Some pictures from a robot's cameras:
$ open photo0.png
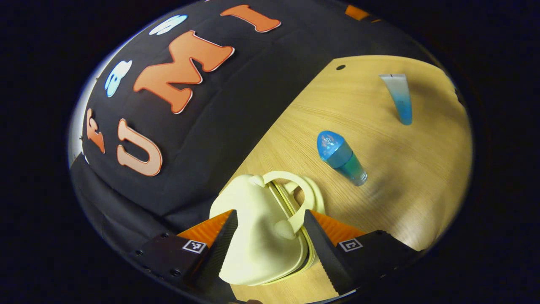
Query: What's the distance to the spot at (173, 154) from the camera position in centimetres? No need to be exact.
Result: Approx. 54 centimeters
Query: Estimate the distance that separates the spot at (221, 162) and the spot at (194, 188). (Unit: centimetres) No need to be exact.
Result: Approx. 25 centimeters
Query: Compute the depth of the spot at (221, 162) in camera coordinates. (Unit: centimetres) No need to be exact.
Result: Approx. 67 centimeters
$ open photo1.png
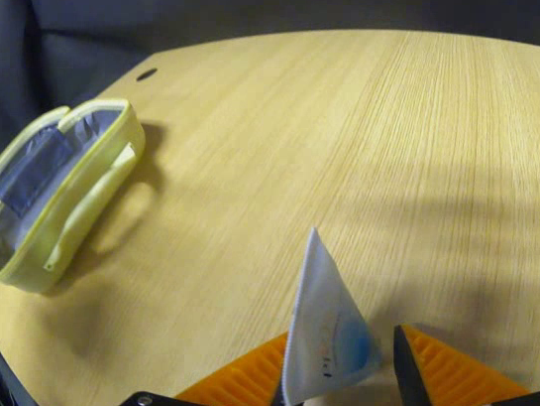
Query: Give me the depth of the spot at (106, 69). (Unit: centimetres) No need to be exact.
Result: Approx. 77 centimeters
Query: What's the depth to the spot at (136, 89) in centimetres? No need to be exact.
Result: Approx. 60 centimeters
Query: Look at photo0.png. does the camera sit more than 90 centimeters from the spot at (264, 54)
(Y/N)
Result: N
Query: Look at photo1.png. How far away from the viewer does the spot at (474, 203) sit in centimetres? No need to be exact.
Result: Approx. 20 centimeters
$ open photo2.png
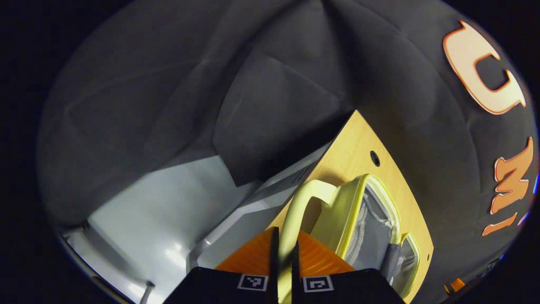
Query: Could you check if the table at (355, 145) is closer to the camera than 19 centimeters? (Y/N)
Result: N
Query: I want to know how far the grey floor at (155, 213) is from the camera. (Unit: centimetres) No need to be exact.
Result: Approx. 73 centimeters
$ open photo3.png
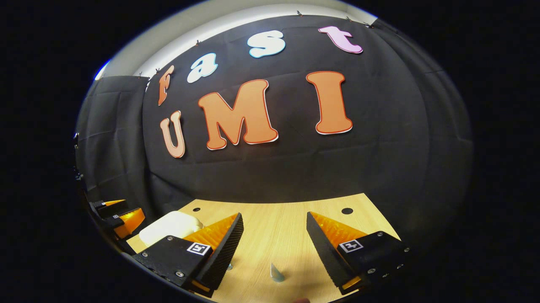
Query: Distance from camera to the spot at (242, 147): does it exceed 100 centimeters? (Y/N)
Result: N
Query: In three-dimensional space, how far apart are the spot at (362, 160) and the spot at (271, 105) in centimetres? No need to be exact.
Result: Approx. 47 centimeters
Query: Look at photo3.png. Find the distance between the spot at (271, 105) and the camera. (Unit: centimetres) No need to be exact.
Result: Approx. 50 centimeters
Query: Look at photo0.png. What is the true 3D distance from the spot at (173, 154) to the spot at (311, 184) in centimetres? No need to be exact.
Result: Approx. 63 centimeters
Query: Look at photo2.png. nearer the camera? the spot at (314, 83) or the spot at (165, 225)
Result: The spot at (314, 83)
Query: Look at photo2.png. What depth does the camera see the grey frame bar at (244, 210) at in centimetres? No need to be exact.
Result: Approx. 87 centimeters
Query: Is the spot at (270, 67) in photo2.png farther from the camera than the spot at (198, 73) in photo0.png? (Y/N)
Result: Y
